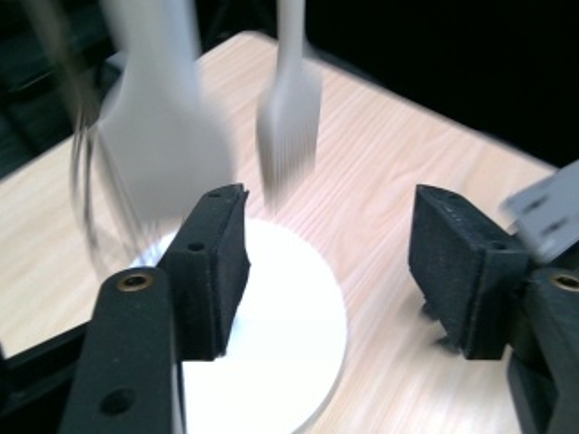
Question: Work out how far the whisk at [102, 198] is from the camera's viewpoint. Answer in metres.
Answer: 0.422

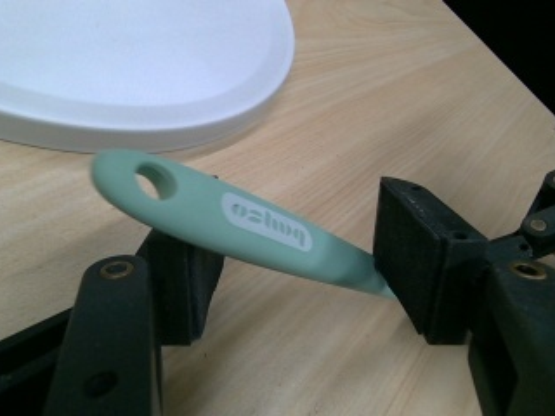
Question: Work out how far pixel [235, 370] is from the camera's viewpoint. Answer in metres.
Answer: 0.110

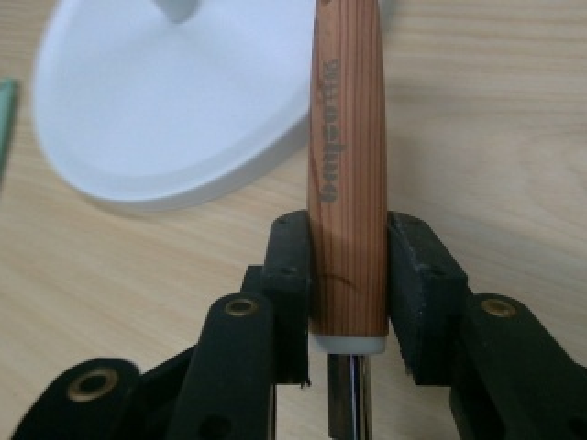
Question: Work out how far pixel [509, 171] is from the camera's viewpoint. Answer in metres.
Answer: 0.125

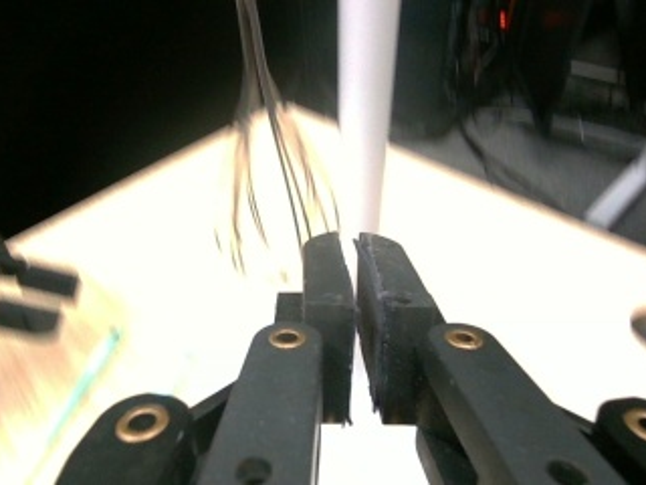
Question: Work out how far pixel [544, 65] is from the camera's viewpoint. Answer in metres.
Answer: 1.656

